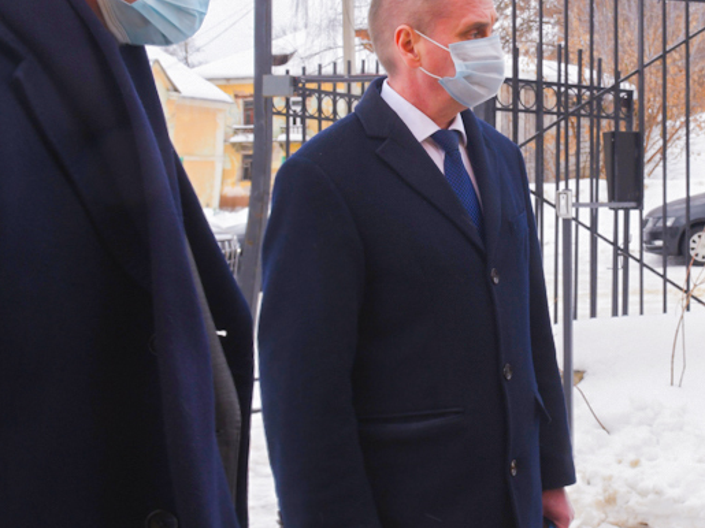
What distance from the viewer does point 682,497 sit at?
16.4 feet

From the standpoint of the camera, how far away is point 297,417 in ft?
7.11

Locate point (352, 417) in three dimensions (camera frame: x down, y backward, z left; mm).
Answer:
(291, -2179, -5)

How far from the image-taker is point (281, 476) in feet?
7.25

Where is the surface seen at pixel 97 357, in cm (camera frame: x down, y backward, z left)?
(10, -129, 27)

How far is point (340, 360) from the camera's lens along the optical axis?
2.18 meters

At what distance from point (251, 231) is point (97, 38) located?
5.74 meters

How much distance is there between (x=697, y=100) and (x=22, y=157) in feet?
66.3

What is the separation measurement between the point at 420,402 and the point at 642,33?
4669 millimetres

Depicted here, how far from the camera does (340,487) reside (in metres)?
2.14

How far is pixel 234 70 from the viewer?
41281mm

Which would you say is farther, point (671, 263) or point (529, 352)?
point (671, 263)

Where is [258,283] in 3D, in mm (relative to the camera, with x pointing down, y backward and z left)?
(114, -6977, 547)

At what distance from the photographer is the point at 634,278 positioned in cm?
1332

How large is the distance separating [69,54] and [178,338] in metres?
0.34

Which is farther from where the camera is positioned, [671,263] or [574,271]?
[671,263]

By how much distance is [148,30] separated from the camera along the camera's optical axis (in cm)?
152

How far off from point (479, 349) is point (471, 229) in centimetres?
25

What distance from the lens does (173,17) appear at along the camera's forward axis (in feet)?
4.98

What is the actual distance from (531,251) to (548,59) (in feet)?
58.4

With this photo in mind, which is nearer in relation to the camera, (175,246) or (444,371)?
(175,246)

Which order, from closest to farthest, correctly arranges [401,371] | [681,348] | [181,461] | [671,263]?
1. [181,461]
2. [401,371]
3. [681,348]
4. [671,263]

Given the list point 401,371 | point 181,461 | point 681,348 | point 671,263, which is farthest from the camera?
point 671,263
